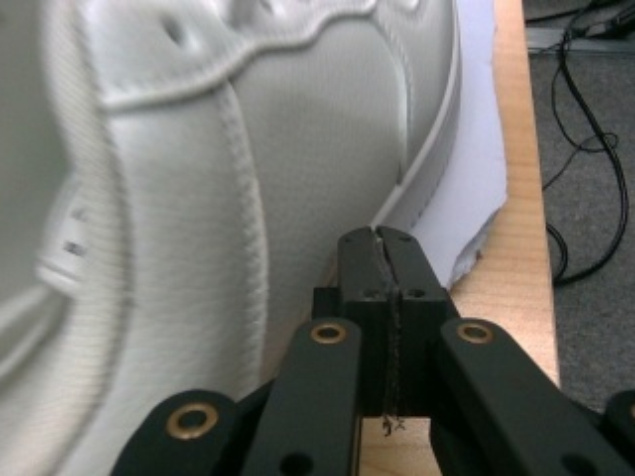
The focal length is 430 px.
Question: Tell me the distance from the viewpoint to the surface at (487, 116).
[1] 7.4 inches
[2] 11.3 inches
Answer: 1

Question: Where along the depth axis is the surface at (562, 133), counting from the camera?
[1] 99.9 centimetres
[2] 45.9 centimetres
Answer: 1

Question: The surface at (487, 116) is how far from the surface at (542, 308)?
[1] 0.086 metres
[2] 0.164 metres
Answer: 1

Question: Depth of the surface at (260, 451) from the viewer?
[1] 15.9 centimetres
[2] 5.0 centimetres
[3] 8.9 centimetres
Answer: 2

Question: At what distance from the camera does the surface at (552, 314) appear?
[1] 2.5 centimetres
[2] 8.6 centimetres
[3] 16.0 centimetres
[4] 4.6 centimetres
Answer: 3

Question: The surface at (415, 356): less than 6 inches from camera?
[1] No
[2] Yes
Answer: 2

